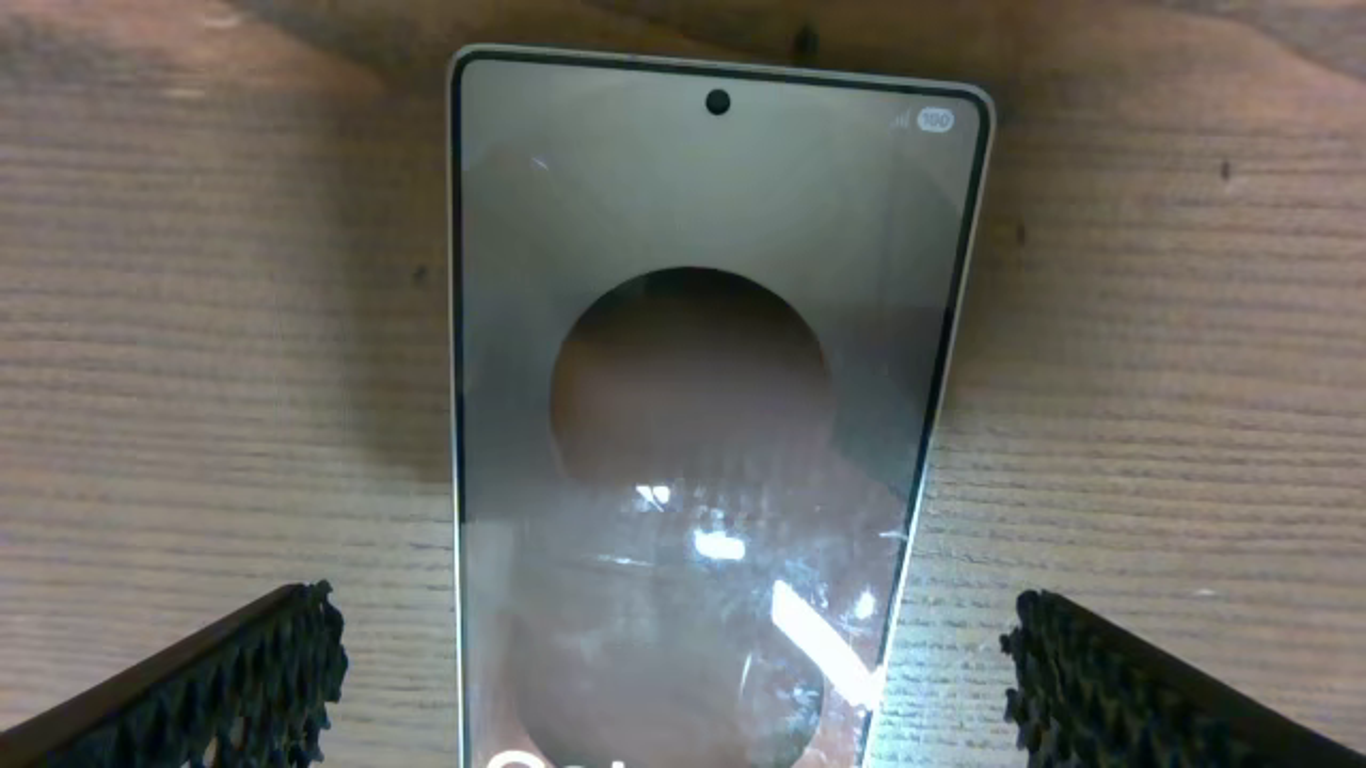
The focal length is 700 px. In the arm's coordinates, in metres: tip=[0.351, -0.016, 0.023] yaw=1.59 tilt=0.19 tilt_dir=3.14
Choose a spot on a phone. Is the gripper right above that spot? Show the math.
Phone: at (713, 212)
Where the gripper would land: (681, 539)
Error right in the picture ≈ 0.005 m
Error up in the picture ≈ 0.055 m
Picture right, in the arm's axes = (cos(yaw), sin(yaw)) = (cos(1.59), sin(1.59)) = (-0.019, 1.000)
Picture up, in the arm's axes = (-sin(yaw), cos(yaw)) = (-1.000, -0.019)
Move = error right · picture right + error up · picture up = 0.005 · (-0.019, 1.000) + 0.055 · (-1.000, -0.019) = (-0.055, 0.004) m
Goal = tip + move = (0.351, -0.016) + (-0.055, 0.004) = (0.296, -0.012) m
Length of the move = √((-0.055)² + 0.004²) = 0.055 m
Lined up (within 0.02 m)? 0.055 ≥ 0.02, so no
